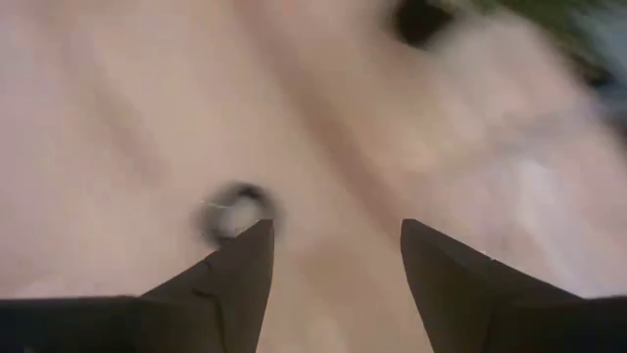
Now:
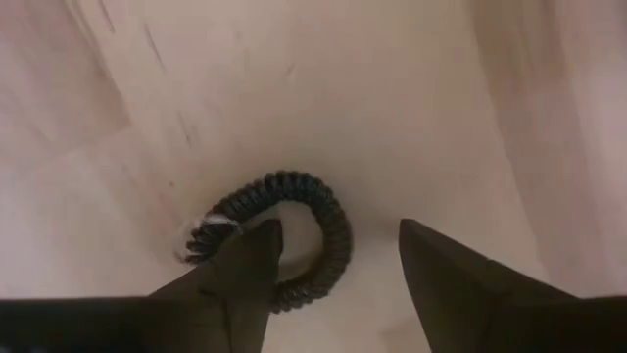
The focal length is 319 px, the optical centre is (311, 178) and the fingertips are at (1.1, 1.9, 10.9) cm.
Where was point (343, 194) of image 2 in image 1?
[270, 186]
